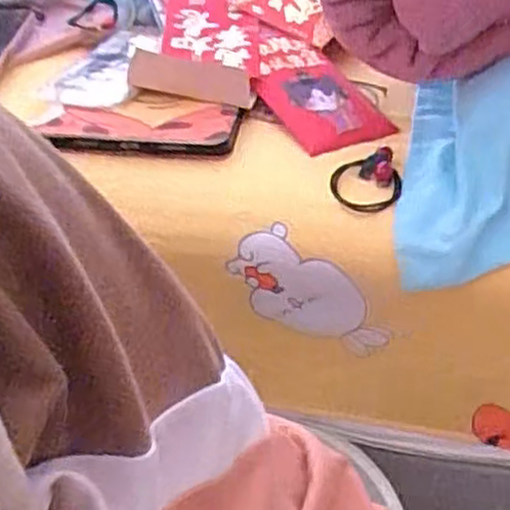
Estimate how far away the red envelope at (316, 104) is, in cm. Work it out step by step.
Endpoints: (253, 80), (397, 130)
Physical size ~ 13.0 cm
Size in the image = sqrt((397 - 253)**2 + (130 - 80)**2) = 152 px
Focal length ~ 740 px
Depth = focal length * physical size / size in the image = 740 * 13.0 / 152 = 63.3 cm
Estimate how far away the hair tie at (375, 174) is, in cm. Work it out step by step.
Endpoints: (336, 200), (398, 171)
Physical size ~ 5.2 cm
Size in the image = sqrt((398 - 336)**2 + (200 - 171)**2) = 68 px
Depth = focal length * physical size / size in the image = 740 * 5.2 / 68 = 56.6 cm
